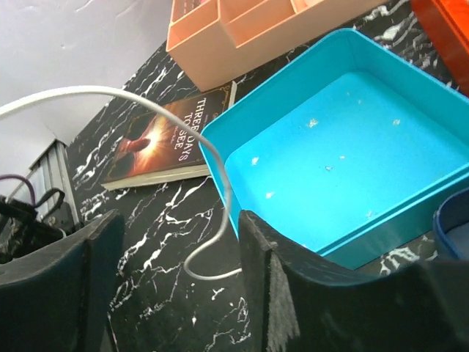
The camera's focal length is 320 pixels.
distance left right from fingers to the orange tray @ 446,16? 205 millimetres to the right.
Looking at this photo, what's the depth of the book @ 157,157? 447 millimetres.
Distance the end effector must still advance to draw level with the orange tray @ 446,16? 168 millimetres.
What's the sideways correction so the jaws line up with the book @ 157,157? 43 millimetres to the left.
